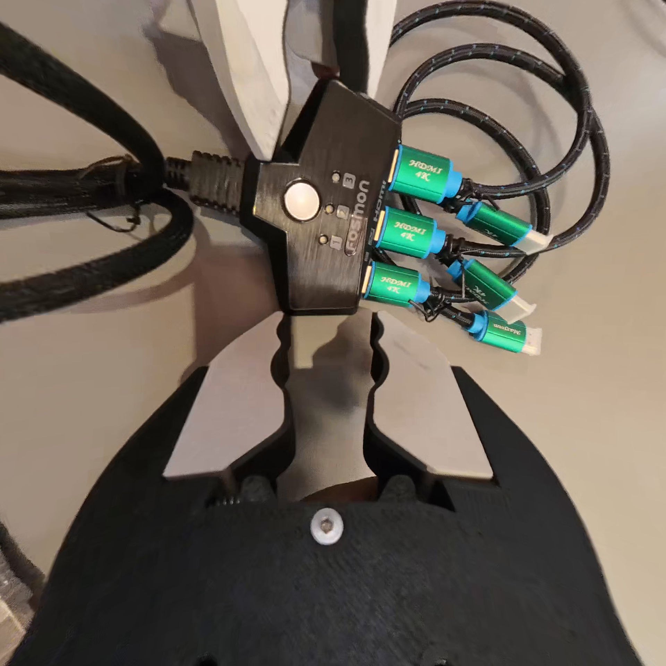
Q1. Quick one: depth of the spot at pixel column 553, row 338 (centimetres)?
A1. 17.7 centimetres

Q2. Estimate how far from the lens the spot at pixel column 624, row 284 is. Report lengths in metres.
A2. 0.191 metres

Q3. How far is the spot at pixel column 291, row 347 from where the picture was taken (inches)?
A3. 5.8 inches

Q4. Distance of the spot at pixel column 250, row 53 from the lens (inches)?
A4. 3.3 inches

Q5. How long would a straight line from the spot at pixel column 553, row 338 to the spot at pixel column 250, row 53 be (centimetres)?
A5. 20.8 centimetres

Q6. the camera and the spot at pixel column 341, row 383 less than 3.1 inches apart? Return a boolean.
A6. false

